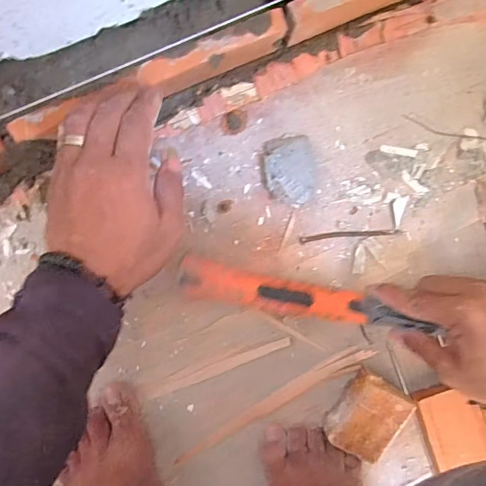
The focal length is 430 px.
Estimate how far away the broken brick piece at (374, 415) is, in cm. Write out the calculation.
Opposite edges: (390, 383), (343, 451)
True size ~ 8.0 cm
Apparent size = sqrt((390 - 343)**2 + (451 - 383)**2) = 83 px
Distance from the camera = focal length * true size / apparent size = 430 * 8.0 / 83 = 41.4 cm
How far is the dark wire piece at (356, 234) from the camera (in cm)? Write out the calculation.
Opposite edges: (299, 239), (400, 230)
True size ~ 9.9 cm
Apparent size = sqrt((400 - 299)**2 + (239 - 230)**2) = 101 px
Distance from the camera = focal length * true size / apparent size = 430 * 9.9 / 101 = 42.1 cm
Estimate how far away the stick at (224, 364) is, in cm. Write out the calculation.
Opposite edges: (140, 393), (291, 341)
True size ~ 15.5 cm
Apparent size = sqrt((291 - 140)**2 + (393 - 341)**2) = 160 px
Distance from the camera = focal length * true size / apparent size = 430 * 15.5 / 160 = 41.7 cm
